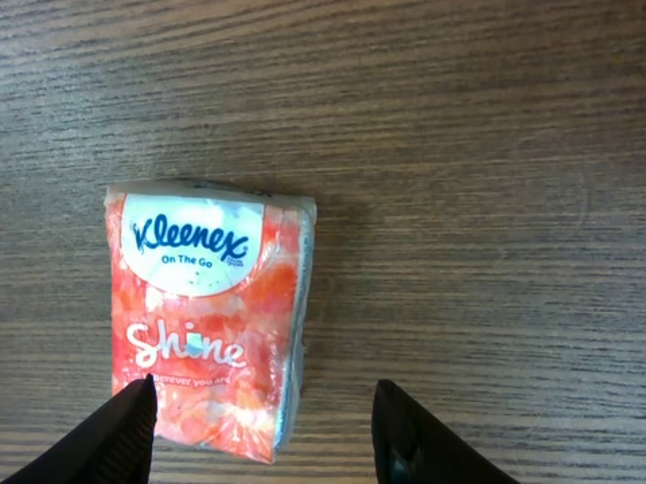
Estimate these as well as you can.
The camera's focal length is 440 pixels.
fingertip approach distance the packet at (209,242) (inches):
1.0
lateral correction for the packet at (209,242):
left
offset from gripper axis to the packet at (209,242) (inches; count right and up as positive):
(-0.5, 1.0)
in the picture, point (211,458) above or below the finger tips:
below
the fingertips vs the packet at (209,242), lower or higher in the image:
lower
